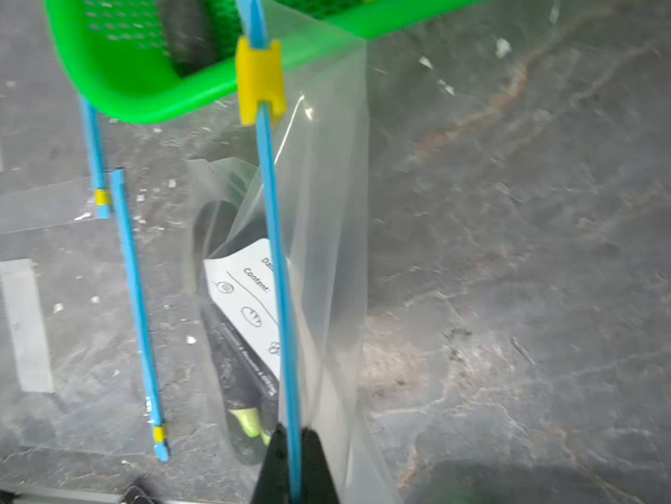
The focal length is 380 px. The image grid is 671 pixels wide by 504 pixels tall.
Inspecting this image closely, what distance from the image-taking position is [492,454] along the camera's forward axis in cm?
29.8

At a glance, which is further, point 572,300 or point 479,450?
point 479,450

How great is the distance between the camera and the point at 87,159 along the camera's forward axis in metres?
0.332

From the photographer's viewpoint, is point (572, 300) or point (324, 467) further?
point (572, 300)

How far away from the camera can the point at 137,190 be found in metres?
0.327

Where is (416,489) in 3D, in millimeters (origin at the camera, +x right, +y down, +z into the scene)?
(62, 173, 315)

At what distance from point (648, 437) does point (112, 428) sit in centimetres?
44.9

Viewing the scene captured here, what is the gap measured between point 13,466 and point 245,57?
568 millimetres

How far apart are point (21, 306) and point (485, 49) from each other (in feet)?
1.608

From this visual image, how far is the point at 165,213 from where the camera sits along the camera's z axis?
1.062ft

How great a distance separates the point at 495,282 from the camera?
27.8cm

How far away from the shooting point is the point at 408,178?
10.92 inches

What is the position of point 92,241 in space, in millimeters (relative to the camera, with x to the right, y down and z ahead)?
(-237, -10, 345)

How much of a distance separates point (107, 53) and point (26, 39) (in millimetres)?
192

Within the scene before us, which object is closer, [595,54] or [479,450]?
[595,54]

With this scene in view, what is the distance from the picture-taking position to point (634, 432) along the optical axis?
27.7 cm

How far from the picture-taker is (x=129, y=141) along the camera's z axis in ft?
1.051

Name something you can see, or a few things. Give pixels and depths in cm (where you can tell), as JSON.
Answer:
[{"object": "yellow slider", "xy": [258, 79]}, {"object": "white label", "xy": [244, 296]}, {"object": "eggplant", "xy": [241, 406], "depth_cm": 28.2}, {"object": "basket", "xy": [139, 96], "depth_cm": 21.2}]
